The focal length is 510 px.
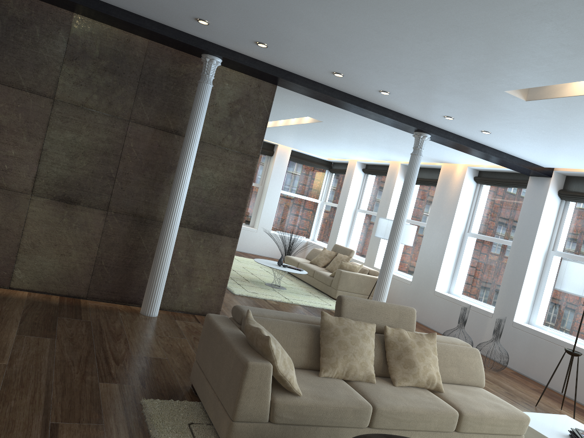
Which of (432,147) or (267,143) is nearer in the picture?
(432,147)

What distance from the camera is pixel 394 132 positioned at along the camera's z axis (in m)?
7.66

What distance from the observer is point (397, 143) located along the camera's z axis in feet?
28.1

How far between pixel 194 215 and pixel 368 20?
3107 millimetres

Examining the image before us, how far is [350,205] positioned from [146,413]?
993 cm

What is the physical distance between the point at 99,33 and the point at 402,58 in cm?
313

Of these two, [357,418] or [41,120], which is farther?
[41,120]

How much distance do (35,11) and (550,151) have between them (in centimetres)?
604

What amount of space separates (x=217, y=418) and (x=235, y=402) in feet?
0.95

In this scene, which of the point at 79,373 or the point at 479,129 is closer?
the point at 79,373

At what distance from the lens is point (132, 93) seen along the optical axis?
5.44 metres

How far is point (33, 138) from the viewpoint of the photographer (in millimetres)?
5123

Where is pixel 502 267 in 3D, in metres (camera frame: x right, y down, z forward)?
(3.49, 0.81, 8.39)

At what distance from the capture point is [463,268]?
915cm

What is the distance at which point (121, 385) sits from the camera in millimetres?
3636

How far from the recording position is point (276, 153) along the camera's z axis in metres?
13.4

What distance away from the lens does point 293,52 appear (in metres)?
4.92

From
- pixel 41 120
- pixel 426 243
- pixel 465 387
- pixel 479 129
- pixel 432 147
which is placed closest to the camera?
pixel 465 387

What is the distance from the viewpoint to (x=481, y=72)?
4152 millimetres

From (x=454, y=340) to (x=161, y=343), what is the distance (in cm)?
275

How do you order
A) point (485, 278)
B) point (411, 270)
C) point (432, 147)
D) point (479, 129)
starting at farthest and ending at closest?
point (411, 270)
point (485, 278)
point (432, 147)
point (479, 129)

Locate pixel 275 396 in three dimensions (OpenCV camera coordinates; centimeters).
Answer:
(-10, 111, 316)

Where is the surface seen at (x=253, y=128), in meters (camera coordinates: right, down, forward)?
(-0.46, -1.08, 6.03)
